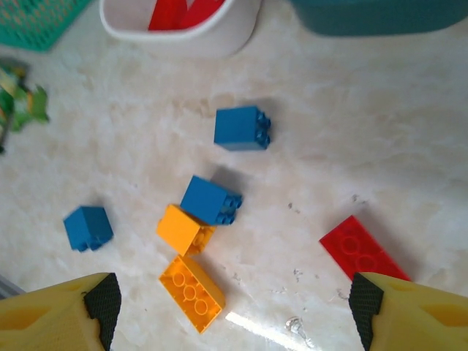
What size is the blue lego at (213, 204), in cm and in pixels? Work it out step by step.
Real span ~ 4.9 cm
Opposite edges: (185, 192), (234, 214)
Span in pixels = sqrt((234 - 185)**2 + (214 - 192)**2) = 54 px
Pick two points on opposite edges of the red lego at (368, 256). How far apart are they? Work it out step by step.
Real span ~ 3.0 cm
Opposite edges: (348, 275), (380, 246)
Span in pixels = sqrt((380 - 348)**2 + (275 - 246)**2) = 43 px
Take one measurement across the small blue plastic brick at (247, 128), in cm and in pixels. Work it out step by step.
Real span ~ 4.9 cm
Opposite edges: (215, 128), (269, 128)
Span in pixels = 269 - 215 = 54 px
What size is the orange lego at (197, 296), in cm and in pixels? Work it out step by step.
Real span ~ 6.3 cm
Opposite edges: (171, 262), (214, 318)
Span in pixels = sqrt((214 - 171)**2 + (318 - 262)**2) = 71 px
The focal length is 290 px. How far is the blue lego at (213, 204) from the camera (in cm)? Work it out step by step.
Distance from the camera = focal length * real span / span in pixels = 290 * 4.9 / 54 = 26.3 cm
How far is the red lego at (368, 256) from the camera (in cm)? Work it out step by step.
Distance from the camera = focal length * real span / span in pixels = 290 * 3.0 / 43 = 20.2 cm
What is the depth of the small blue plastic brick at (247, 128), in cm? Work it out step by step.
Distance from the camera = focal length * real span / span in pixels = 290 * 4.9 / 54 = 26.3 cm
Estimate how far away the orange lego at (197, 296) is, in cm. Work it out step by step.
Distance from the camera = focal length * real span / span in pixels = 290 * 6.3 / 71 = 25.7 cm
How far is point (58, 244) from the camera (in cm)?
36.4
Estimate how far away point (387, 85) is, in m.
0.231
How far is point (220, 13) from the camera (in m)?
0.228
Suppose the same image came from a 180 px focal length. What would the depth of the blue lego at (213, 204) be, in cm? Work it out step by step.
Distance from the camera = focal length * real span / span in pixels = 180 * 4.9 / 54 = 16.3 cm
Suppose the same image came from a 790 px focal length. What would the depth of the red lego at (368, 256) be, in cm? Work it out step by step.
Distance from the camera = focal length * real span / span in pixels = 790 * 3.0 / 43 = 55.1 cm
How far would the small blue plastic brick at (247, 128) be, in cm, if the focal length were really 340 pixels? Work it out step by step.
Distance from the camera = focal length * real span / span in pixels = 340 * 4.9 / 54 = 30.9 cm
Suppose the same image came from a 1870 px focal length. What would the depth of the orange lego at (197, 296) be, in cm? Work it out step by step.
Distance from the camera = focal length * real span / span in pixels = 1870 * 6.3 / 71 = 165.9 cm
